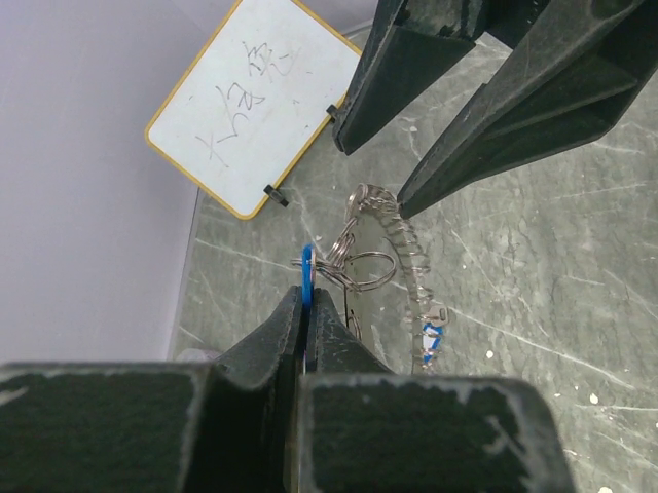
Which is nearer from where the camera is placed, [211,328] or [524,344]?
[524,344]

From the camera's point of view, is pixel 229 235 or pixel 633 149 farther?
pixel 229 235

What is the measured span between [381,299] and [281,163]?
0.828ft

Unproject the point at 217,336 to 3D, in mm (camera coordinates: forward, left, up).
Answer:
(609, 167, -132)

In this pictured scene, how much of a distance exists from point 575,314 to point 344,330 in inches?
14.64

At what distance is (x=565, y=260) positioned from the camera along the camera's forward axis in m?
0.40

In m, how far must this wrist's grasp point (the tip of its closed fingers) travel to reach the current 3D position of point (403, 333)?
0.34

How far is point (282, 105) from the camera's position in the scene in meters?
0.59

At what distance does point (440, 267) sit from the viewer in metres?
0.47

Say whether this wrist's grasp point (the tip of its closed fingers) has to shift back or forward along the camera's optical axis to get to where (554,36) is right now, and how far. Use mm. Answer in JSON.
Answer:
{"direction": "back", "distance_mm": 50}

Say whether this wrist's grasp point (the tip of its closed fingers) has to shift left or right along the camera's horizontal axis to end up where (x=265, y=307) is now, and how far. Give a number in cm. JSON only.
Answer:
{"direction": "left", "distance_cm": 9.0}

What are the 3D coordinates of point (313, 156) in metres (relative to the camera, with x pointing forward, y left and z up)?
(0.612, 0.023, 0.141)

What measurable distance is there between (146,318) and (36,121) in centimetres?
31.9

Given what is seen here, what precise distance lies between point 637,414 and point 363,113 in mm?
374

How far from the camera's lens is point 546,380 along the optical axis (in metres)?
0.38

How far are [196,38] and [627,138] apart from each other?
696mm

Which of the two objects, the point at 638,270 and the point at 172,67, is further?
the point at 172,67

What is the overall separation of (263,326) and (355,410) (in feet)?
0.24

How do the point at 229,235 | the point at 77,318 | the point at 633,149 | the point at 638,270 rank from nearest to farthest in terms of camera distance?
the point at 638,270 → the point at 633,149 → the point at 77,318 → the point at 229,235

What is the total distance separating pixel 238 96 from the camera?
0.59 meters

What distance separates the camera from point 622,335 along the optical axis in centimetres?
36.3

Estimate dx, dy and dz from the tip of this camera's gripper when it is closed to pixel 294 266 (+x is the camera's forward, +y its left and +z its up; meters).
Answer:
(0.422, 0.048, -0.006)

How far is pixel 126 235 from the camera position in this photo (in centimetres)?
62.4

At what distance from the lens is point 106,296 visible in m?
0.59

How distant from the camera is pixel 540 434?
0.03m

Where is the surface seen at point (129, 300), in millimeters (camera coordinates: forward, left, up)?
(623, 309, -80)

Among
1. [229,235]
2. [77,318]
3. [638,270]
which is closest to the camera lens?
[638,270]
